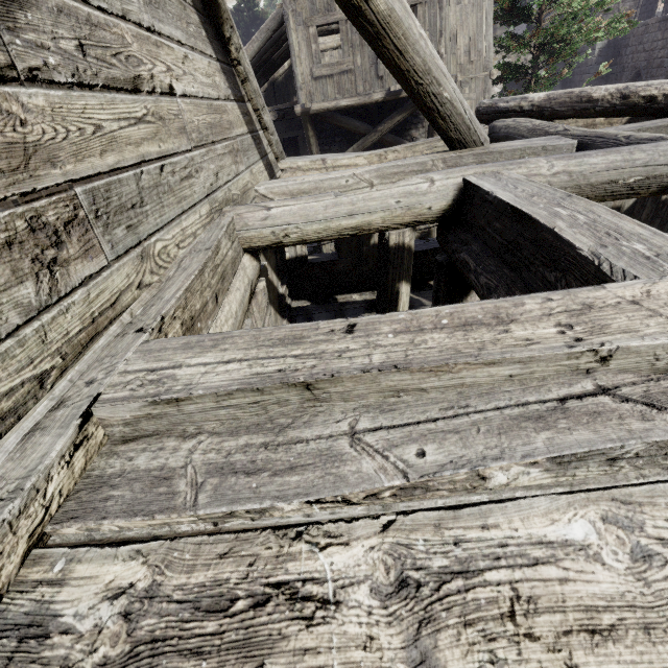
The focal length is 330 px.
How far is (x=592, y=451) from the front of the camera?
2.81 feet

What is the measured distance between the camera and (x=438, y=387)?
1.13 meters

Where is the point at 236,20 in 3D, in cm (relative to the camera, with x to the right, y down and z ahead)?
(-1492, -4795, 5106)

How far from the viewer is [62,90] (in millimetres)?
1438

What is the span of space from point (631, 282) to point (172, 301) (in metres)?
2.09

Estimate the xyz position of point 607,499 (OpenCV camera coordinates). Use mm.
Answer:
(691, 417, 842)

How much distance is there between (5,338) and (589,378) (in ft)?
6.16

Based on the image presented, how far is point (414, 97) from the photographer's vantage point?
3.79 m

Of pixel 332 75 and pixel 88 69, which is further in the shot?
pixel 332 75

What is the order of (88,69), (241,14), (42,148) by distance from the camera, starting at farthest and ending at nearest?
(241,14)
(88,69)
(42,148)

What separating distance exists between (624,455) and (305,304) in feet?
24.5

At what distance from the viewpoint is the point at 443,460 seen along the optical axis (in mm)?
906

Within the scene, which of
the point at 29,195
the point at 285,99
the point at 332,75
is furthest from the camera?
the point at 285,99

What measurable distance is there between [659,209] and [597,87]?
12.3ft

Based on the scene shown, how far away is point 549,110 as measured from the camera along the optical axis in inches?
230

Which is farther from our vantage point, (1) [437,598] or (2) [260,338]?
(2) [260,338]

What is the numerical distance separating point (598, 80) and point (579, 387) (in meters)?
32.5

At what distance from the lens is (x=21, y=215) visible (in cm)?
118

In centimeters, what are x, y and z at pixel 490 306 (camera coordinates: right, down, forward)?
(64, -11, 136)

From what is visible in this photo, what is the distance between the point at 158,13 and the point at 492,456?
11.4ft

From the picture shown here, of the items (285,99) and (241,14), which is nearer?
(285,99)

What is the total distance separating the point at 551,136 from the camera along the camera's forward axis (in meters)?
4.46

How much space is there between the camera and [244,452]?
106cm
